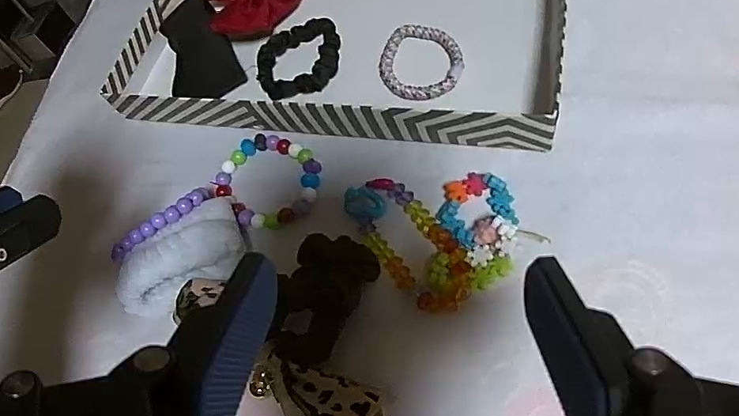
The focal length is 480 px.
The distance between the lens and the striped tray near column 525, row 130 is 24.5 cm.
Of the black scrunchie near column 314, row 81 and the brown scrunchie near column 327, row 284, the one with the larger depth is the black scrunchie.
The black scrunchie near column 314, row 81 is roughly 6.0 cm across.
